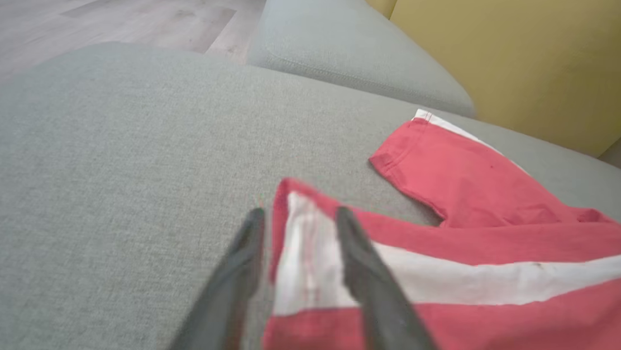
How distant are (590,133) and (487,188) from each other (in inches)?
24.22

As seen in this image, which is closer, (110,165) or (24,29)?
(110,165)

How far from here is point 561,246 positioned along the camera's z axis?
0.614 feet

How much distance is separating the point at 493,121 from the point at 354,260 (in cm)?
75.4

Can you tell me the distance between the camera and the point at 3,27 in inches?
39.85

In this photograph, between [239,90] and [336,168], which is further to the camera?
[239,90]

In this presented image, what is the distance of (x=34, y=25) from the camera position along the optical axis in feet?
3.571

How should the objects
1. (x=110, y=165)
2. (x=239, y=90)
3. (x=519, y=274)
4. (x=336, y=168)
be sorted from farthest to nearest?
1. (x=239, y=90)
2. (x=336, y=168)
3. (x=110, y=165)
4. (x=519, y=274)

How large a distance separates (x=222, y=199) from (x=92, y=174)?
0.087 meters

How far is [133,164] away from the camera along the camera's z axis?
0.186m

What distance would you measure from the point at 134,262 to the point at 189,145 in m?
0.103

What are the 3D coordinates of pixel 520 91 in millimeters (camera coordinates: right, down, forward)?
(471, -186, 627)

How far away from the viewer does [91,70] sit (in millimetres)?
278

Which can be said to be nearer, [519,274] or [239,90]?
[519,274]

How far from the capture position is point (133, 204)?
0.163m

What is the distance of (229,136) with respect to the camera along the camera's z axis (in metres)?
0.234

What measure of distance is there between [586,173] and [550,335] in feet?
1.255

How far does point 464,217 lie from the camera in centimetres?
21.1

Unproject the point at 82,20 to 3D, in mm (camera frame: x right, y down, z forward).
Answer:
(-1083, -737, 1248)

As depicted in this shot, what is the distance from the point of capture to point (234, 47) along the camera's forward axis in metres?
1.478

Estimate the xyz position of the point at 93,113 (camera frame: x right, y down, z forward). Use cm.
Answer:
(-18.1, -5.2, 21.9)

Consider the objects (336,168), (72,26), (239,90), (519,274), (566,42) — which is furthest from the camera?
(72,26)

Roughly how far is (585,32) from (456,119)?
1.228 ft
